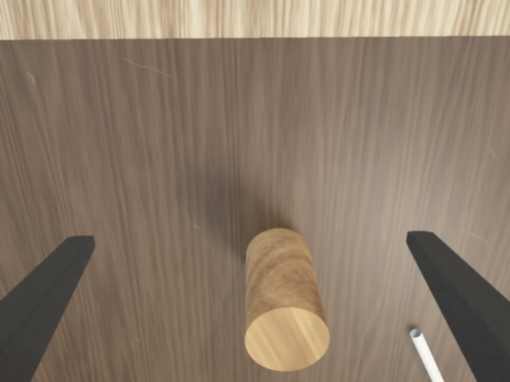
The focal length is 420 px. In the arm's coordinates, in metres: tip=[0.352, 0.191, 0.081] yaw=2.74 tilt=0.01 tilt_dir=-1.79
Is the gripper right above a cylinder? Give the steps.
Cylinder: at (283, 302)
Going straight down, the gripper lands at: (250, 144)
Error right in the image ≈ 0.012 m
Error up in the image ≈ -0.045 m
Image right, in the arm's axes = (cos(yaw), sin(yaw)) = (cos(2.74), sin(2.74)) = (-0.920, 0.391)
Image up, in the arm's axes = (-sin(yaw), cos(yaw)) = (-0.391, -0.920)
Move = error right * image right + error up * image up = 0.012 * (-0.920, 0.391) + (-0.045) * (-0.391, -0.920) = (0.007, 0.046) m
Goal = tip + move = (0.352, 0.191) + (0.007, 0.046) = (0.359, 0.237) m
Distance to move = sqrt(0.007^2 + 0.046^2) = 0.047 m
Lined up (within 0.02 m)? 0.047 >= 0.02, so no
